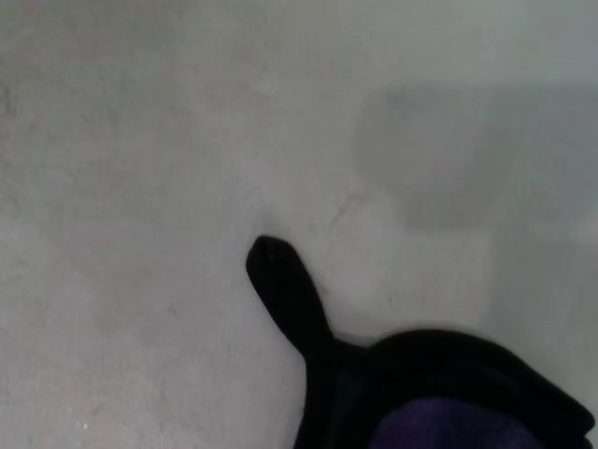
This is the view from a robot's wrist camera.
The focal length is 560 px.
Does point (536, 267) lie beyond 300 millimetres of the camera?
nope
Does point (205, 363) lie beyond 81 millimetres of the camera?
yep
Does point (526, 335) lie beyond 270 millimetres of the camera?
nope
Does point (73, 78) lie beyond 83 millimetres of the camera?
yep
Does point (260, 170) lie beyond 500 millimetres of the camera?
nope
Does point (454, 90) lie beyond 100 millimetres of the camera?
yep
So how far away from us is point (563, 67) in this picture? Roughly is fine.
~204 millimetres
